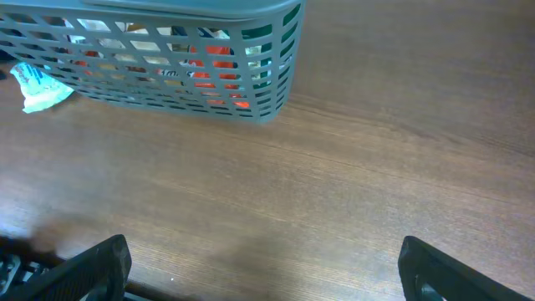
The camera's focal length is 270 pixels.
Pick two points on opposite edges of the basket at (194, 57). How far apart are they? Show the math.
Physical span ≈ 33.1 cm
Edge pixels: (22, 61), (295, 61)
Span in the image = 295 − 22 = 273 px
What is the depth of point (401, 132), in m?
0.42
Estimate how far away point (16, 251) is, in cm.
41.1
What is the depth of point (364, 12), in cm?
50.7
